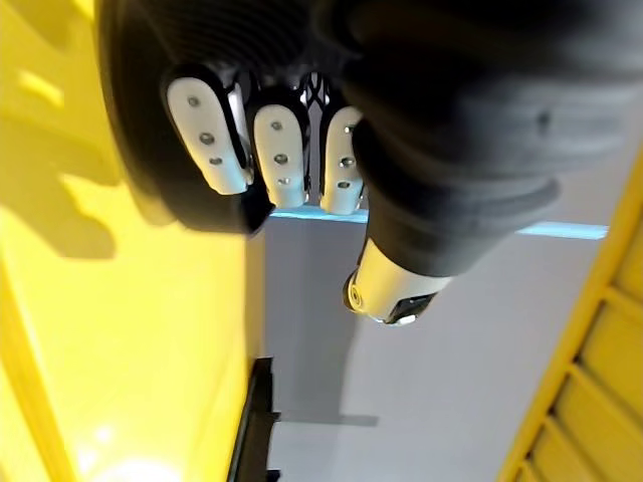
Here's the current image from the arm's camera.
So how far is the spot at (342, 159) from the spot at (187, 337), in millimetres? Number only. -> 193
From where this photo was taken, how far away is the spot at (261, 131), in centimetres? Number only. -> 8.9
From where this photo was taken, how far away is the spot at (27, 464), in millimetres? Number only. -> 97
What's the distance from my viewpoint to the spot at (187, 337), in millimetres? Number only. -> 222
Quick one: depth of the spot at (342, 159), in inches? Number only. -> 3.6
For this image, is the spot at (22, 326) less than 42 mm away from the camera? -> no
